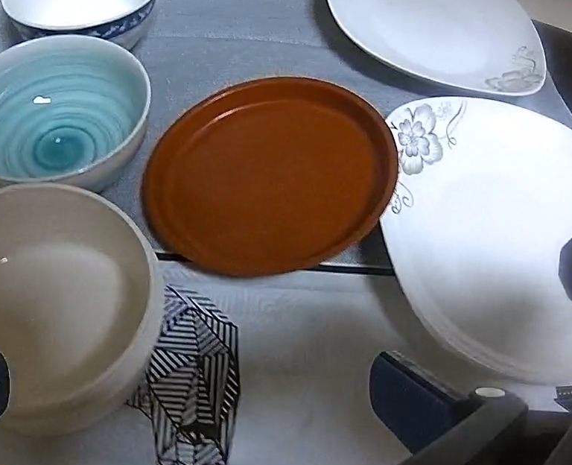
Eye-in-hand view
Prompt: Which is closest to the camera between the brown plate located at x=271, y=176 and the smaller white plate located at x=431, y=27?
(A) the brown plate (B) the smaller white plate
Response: (A)

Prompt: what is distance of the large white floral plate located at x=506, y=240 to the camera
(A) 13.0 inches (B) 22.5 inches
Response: (A)

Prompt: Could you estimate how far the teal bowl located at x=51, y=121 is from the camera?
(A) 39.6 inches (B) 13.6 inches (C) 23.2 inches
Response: (B)

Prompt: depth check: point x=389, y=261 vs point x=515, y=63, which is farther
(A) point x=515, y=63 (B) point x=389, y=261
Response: (A)

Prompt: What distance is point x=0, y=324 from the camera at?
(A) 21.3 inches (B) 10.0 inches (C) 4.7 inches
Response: (B)

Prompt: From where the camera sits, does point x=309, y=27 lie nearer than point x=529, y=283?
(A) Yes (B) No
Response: (B)

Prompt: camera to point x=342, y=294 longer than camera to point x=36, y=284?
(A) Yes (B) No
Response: (A)

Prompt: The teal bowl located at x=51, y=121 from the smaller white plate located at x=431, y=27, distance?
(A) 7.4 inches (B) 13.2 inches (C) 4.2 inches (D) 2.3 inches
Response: (B)

